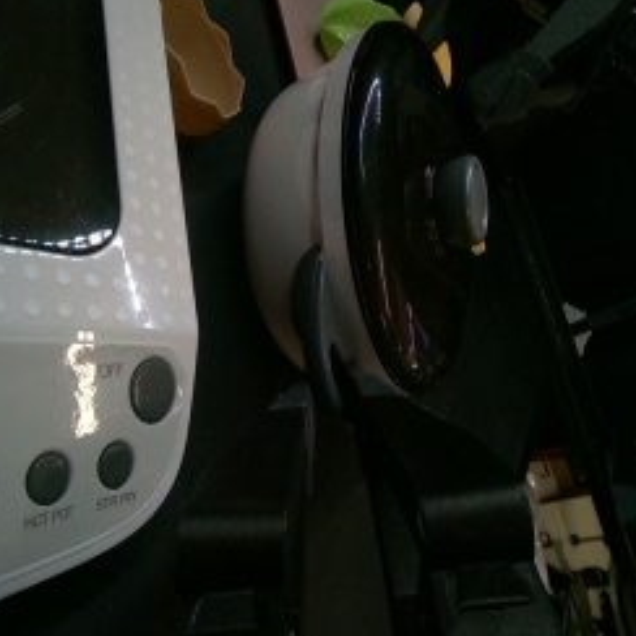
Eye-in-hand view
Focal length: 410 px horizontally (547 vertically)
The nearer to the camera, of the surface at column 353, row 183 and the surface at column 233, row 595, is the surface at column 233, row 595.
From where the picture was taken, the surface at column 238, row 522 is about 71 millimeters away.
The depth of the surface at column 254, row 540 is 69 millimeters.
The surface at column 324, row 389 lies at roughly 128 millimeters from the camera.
The depth of the surface at column 501, row 499 is 71 millimeters.
